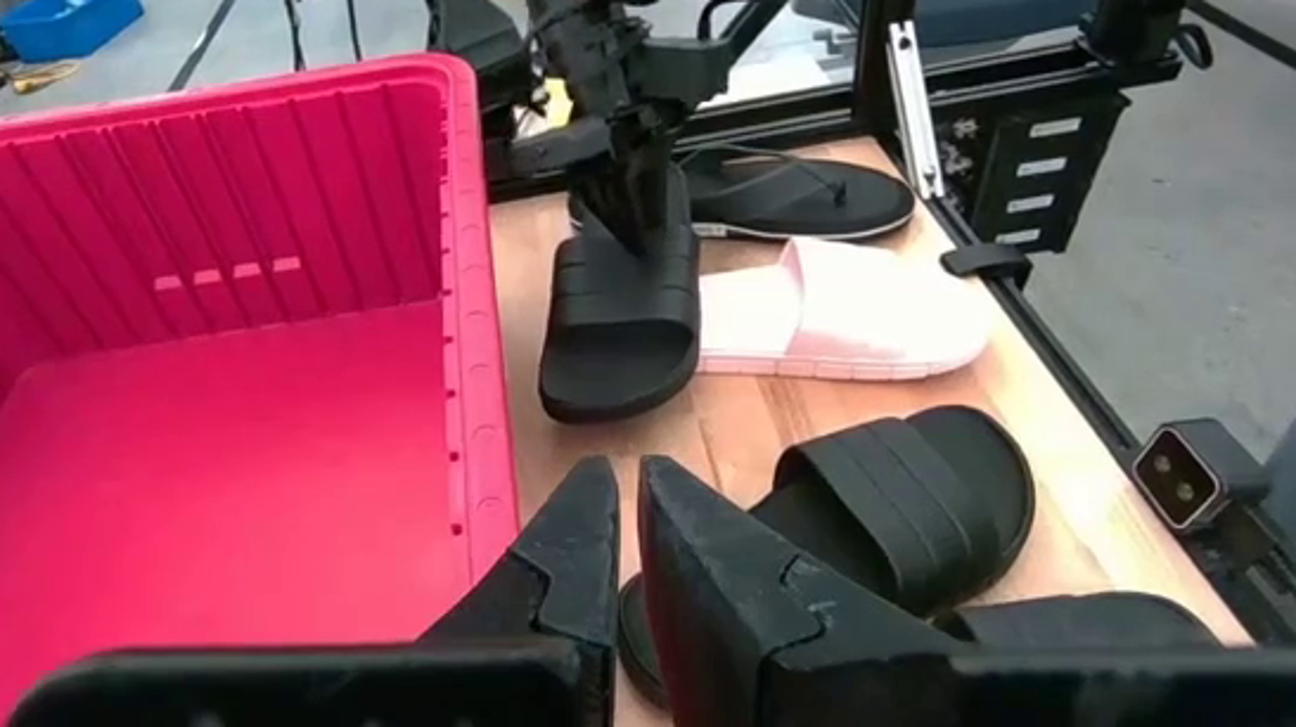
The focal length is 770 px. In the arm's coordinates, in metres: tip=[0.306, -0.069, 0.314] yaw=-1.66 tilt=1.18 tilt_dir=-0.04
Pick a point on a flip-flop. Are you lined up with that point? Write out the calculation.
Flip-flop: at (903, 496)
Where the gripper would land if lowered vertically: below the picture
Error right in the picture ≈ 0.140 m
Error up in the picture ≈ 0.172 m
Picture right, in the arm's axes = (cos(yaw), sin(yaw)) = (cos(-1.66), sin(-1.66)) = (-0.089, -0.996)
Picture up, in the arm's axes = (-sin(yaw), cos(yaw)) = (0.996, -0.089)
Move = error right * picture right + error up * picture up = 0.140 * (-0.089, -0.996) + 0.172 * (0.996, -0.089) = (0.159, -0.155) m
New position = tip + move = (0.306, -0.069) + (0.159, -0.155) = (0.465, -0.224) m
Length of the move = sqrt(0.159^2 + (-0.155)^2) = 0.222 m
Lined up (within 0.02 m)? 0.222 >= 0.02, so no
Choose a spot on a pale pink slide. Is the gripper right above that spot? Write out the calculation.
Pale pink slide: at (849, 313)
Where the gripper would land if lowered vertically: below the picture
Error right in the picture ≈ 0.152 m
Error up in the picture ≈ 0.317 m
Picture right, in the arm's axes = (cos(yaw), sin(yaw)) = (cos(-1.66), sin(-1.66)) = (-0.089, -0.996)
Picture up, in the arm's axes = (-sin(yaw), cos(yaw)) = (0.996, -0.089)
Move = error right * picture right + error up * picture up = 0.152 * (-0.089, -0.996) + 0.317 * (0.996, -0.089) = (0.302, -0.180) m
New position = tip + move = (0.306, -0.069) + (0.302, -0.180) = (0.608, -0.249) m
Length of the move = sqrt(0.302^2 + (-0.180)^2) = 0.352 m
Lined up (within 0.02 m)? 0.352 >= 0.02, so no
